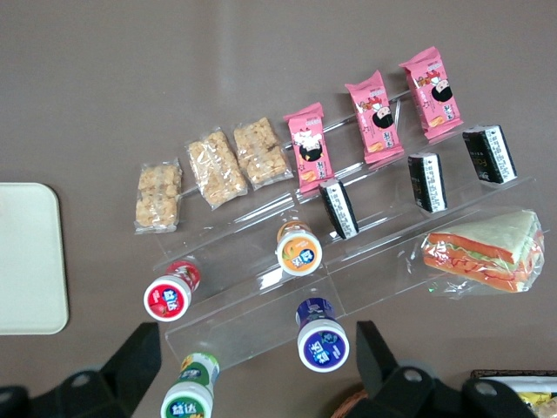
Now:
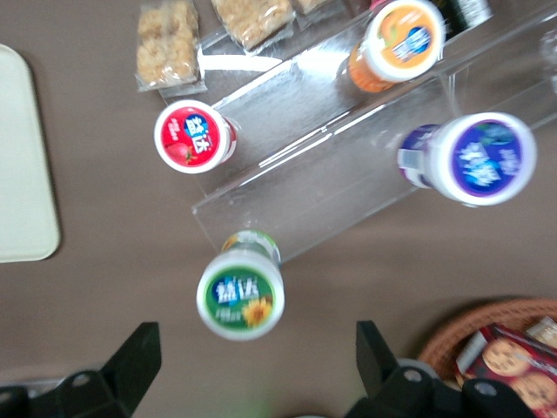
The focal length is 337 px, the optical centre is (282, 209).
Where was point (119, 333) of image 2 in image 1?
hidden
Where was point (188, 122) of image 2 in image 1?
[165, 293]
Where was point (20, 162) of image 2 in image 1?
[43, 262]
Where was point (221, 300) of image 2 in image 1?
[174, 413]
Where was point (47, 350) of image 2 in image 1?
hidden
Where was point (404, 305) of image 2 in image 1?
[321, 381]
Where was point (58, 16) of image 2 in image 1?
[82, 165]
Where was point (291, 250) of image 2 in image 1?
[228, 363]
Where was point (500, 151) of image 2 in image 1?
[331, 346]
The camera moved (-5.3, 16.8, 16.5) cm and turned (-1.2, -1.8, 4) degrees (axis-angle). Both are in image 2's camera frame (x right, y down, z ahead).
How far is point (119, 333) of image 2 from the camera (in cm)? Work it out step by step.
Match in image 1: hidden, so can't triangulate
Depth ≈ 46.3 cm
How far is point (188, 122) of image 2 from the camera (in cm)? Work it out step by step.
Match in image 1: (165, 293)
Lens distortion: small
Corrected for the turn = (165, 293) rotated by (1.2, 1.8, -4) degrees = (183, 292)
Shift in y = 292 - 122 = 170 px
Pixels from centre = 292 - 209 = 83 px
Depth = (focal length * move down - pixels from centre * move ahead) / shift = (337 * 16.8 - 83 * 16.5) / 170 = (5661.6 - 1369.5) / 170 = 4292.1 / 170 = 25.2 cm
